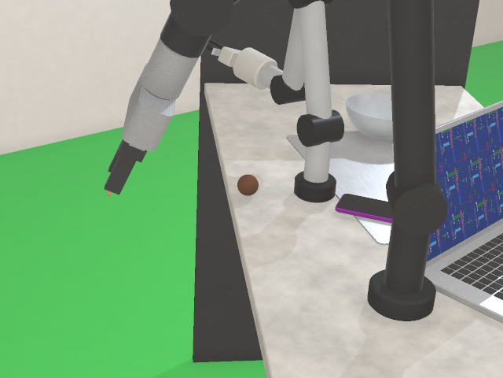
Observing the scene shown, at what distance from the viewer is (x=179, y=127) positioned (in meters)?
4.26

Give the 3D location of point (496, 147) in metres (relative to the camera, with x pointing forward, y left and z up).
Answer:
(1.477, -0.431, 0.073)

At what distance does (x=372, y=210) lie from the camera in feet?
4.99

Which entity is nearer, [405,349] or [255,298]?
[405,349]

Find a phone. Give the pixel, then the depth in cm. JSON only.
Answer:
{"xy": [365, 207], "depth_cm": 153.0}

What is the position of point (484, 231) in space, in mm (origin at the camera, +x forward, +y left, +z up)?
(1458, -405, -74)

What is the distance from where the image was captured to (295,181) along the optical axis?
5.153ft

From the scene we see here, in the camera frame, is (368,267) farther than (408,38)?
Yes

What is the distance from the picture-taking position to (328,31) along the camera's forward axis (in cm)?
214.0

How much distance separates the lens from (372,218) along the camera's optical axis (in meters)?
1.50

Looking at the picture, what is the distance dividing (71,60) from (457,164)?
2830 millimetres

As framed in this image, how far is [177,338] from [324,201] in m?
1.22

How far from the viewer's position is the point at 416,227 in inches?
45.79

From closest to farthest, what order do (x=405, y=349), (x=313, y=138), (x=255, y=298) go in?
(x=405, y=349) < (x=255, y=298) < (x=313, y=138)

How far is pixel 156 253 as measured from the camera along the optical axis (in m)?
3.11

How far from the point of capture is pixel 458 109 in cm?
207.9

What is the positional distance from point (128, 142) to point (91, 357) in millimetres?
1591

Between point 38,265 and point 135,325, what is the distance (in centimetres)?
51.7
